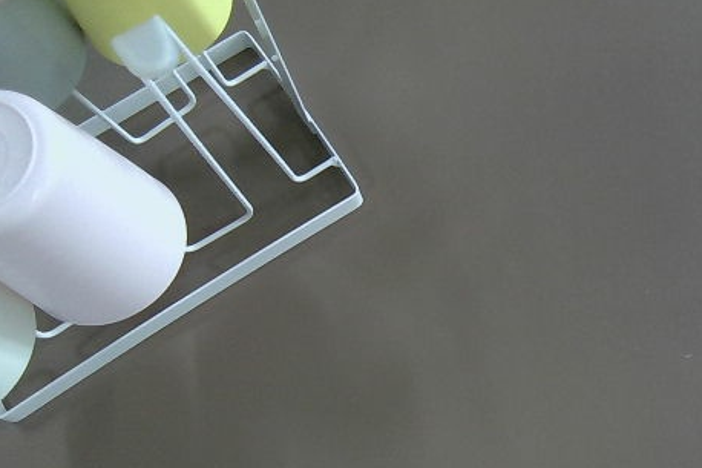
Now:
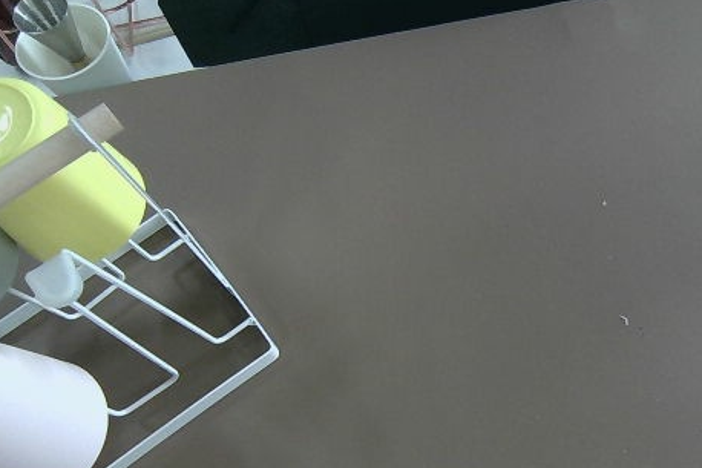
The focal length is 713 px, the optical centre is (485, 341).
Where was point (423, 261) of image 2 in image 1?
[527, 112]
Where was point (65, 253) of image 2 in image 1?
[157, 20]
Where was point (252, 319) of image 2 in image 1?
[335, 159]
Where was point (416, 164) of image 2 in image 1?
[523, 5]
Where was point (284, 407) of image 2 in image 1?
[366, 258]
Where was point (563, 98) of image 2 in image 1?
out of view
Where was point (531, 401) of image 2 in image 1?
[640, 274]
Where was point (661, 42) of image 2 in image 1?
out of view
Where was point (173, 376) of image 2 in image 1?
[248, 213]
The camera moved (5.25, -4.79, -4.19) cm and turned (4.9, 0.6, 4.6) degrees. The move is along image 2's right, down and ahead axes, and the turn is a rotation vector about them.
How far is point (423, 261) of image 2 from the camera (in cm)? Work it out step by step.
In image 1: (527, 112)
Lens distortion: small
With the camera's turn undone = (527, 112) rotated by (-4.9, -0.6, -4.6) degrees = (503, 175)
Shift in y = 175 − 261 = -86 px
Pixels from centre = 175 − 341 = -166 px
Depth = (focal length × move down − pixels from centre × move ahead) / shift = (713 × (-4.79) − (-166) × (-4.19)) / (-86) = (-3415.27 − 695.54) / (-86) = -4110.81 / (-86) = 47.8 cm
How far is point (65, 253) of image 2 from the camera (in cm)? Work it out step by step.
In image 1: (157, 20)
Lens distortion: small
With the camera's turn undone = (157, 20) rotated by (-4.9, -0.6, -4.6) degrees = (137, 116)
Shift in y = 116 − 253 = -137 px
Pixels from centre = 116 − 341 = -225 px
Depth = (focal length × move down − pixels from centre × move ahead) / shift = (713 × (-4.79) − (-225) × (-4.19)) / (-137) = (-3415.27 − 942.75) / (-137) = -4358.02 / (-137) = 31.8 cm
